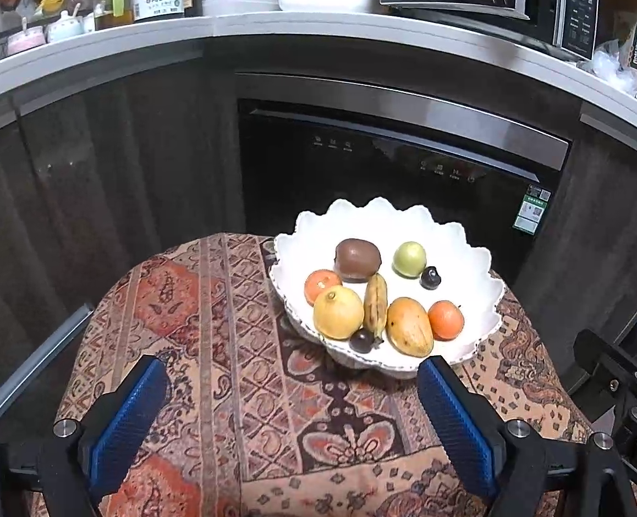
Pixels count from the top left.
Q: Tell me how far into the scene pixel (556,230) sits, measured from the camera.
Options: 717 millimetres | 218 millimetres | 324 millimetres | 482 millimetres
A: 482 millimetres
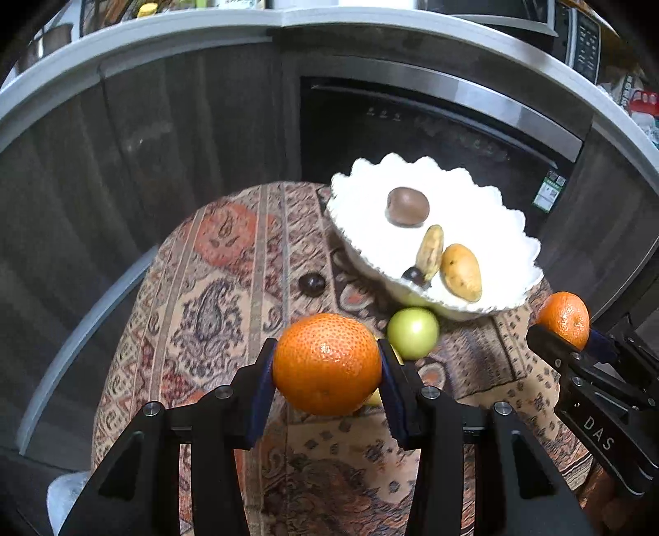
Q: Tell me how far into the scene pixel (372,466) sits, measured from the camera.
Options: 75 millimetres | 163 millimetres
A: 163 millimetres
